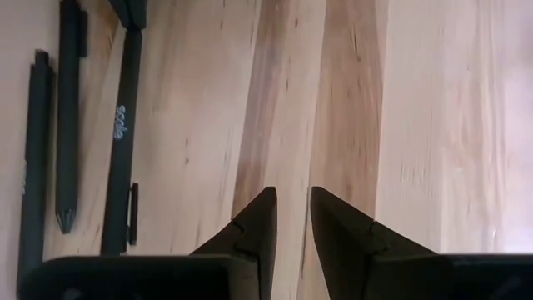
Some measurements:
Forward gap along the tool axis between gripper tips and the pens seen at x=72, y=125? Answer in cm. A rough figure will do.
Roughly 5 cm.
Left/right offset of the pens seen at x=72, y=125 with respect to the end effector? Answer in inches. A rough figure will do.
Left 5 in.
